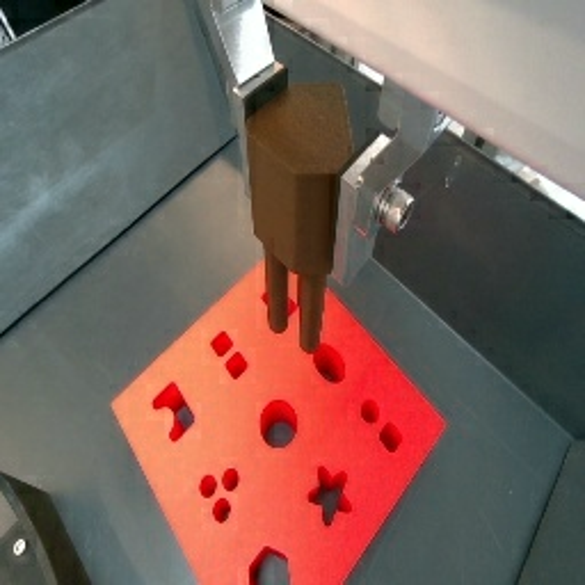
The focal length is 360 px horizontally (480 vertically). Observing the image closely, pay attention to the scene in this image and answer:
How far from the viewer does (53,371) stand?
41.2cm

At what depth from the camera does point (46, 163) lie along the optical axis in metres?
0.45

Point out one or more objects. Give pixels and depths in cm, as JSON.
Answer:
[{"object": "peg", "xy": [293, 195], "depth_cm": 11.8}, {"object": "red block", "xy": [241, 389], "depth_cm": 34.8}]

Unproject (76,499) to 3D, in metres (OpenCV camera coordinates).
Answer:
(-0.210, 0.156, 0.354)

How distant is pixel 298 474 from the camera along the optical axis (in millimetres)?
315

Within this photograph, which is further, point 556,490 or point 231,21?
point 556,490

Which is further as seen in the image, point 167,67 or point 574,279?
point 167,67

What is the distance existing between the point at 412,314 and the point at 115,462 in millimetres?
359

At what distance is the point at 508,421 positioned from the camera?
0.38m

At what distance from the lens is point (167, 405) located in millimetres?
361

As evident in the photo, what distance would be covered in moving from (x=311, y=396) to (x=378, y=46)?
11.50 inches

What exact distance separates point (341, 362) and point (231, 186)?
278 millimetres

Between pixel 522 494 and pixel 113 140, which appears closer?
pixel 522 494

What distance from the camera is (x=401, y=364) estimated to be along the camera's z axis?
0.41 meters

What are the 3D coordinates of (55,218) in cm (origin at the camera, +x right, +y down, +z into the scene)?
(-29.5, -7.1, 45.4)

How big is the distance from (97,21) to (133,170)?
5.84 inches

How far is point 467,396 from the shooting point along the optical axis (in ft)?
1.29

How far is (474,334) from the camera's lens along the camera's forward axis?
40.4 cm
